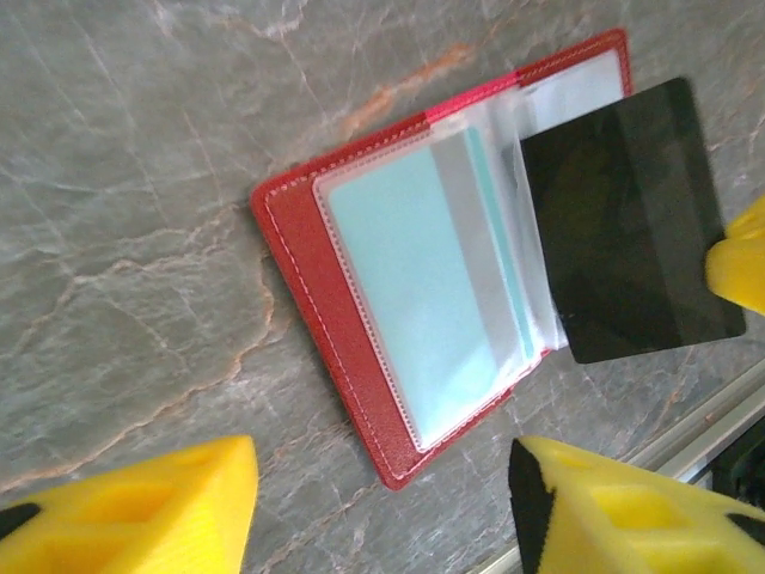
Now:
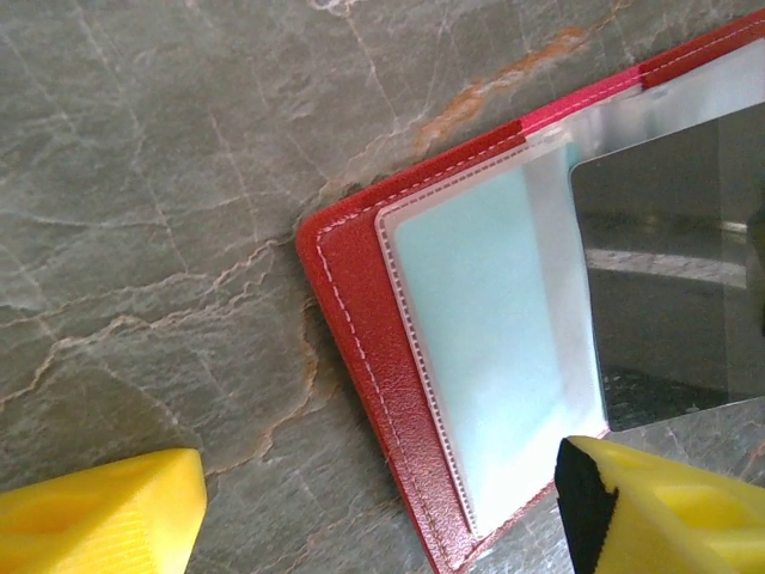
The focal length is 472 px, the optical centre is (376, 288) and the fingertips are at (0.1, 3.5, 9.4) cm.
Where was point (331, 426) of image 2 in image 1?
[288, 355]
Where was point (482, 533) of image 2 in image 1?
[423, 451]
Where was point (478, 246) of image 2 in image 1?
[398, 209]
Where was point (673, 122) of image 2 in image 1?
[552, 112]
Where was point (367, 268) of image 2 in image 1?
[308, 224]
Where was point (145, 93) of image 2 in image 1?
[135, 96]
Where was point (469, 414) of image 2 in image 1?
[404, 347]
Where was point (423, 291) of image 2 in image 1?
[357, 244]
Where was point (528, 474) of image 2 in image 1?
[460, 401]
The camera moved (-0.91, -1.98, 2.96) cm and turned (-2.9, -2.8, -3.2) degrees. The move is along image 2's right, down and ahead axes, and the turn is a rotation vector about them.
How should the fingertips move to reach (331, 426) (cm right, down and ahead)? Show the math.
In image 1: (288, 355)
Lens distortion: small
Without the rotation = (288, 355) rotated by (2.9, 2.8, 3.2) degrees = (309, 326)
Shift in y = 326 − 426 = -100 px
Pixels from centre = 326 − 288 = 38 px
Depth = (focal length × move down − pixels from centre × move ahead) / shift = (472 × (-1.98) − 38 × 2.96) / (-100) = (-934.56 − 112.48) / (-100) = -1047.04 / (-100) = 10.5 cm
Right of the camera = (x − centre x) × depth / focal length = (331 − 376) × 10.5 / 472 = -1.0 cm
Down from the camera = (y − centre y) × depth / focal length = (426 − 288) × 10.5 / 472 = 3.1 cm
Offset = (right, down, depth) − fingertips = (-1.0, 3.1, 10.5) − (0.1, 3.5, 9.4) = (-1.1, -0.4, 1.1) cm
Would the fingertips close on that exact spot? maybe
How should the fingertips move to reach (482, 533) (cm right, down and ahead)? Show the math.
In image 1: (423, 451)
Lens distortion: small
Without the rotation = (423, 451) rotated by (2.9, 2.8, 3.2) degrees = (437, 428)
Shift in y = 428 − 533 = -105 px
Pixels from centre = 428 − 288 = 140 px
Depth = (focal length × move down − pixels from centre × move ahead) / shift = (472 × (-1.98) − 140 × 2.96) / (-105) = (-934.56 − 414.4) / (-105) = -1348.96 / (-105) = 12.8 cm
Right of the camera = (x − centre x) × depth / focal length = (482 − 376) × 12.8 / 472 = 2.9 cm
Down from the camera = (y − centre y) × depth / focal length = (533 − 288) × 12.8 / 472 = 6.6 cm
Offset = (right, down, depth) − fingertips = (2.9, 6.6, 12.8) − (0.1, 3.5, 9.4) = (2.8, 3.1, 3.4) cm
Would the fingertips close on that exact spot? no
